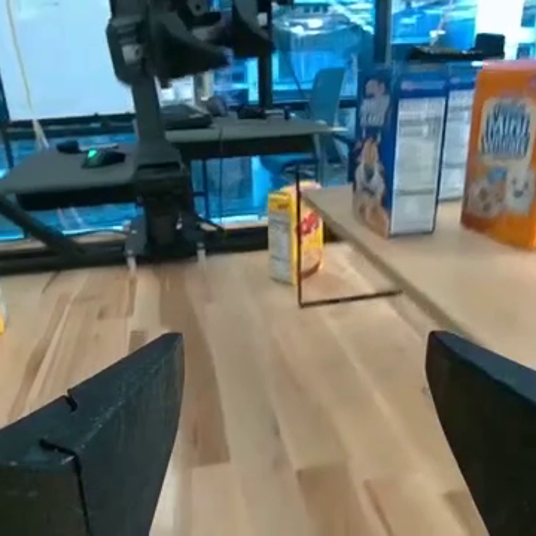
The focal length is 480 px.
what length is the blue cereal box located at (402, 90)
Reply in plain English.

The true length of the blue cereal box located at (402, 90), not its pixel size, is 0.122 meters.

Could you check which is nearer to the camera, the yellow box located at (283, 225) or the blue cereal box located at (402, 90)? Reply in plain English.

Of the two, the yellow box located at (283, 225) and the blue cereal box located at (402, 90), the one nearest the camera is the blue cereal box.

